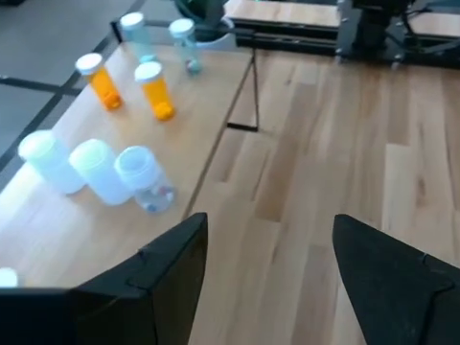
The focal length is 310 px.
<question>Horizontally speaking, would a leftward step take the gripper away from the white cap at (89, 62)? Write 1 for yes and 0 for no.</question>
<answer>0</answer>
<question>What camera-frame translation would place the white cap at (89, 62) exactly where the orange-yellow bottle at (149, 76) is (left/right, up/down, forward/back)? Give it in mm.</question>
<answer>69 mm to the right; 21 mm down; 19 mm back.</answer>
